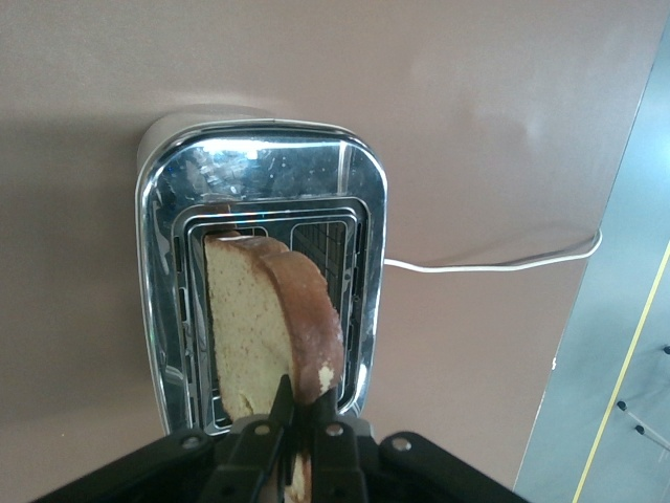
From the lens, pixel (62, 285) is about 37 cm away.
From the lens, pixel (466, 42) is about 46 cm away.
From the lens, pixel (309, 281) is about 15 cm away.
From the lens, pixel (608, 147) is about 62 cm away.
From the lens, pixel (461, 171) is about 51 cm away.
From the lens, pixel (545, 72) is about 52 cm away.
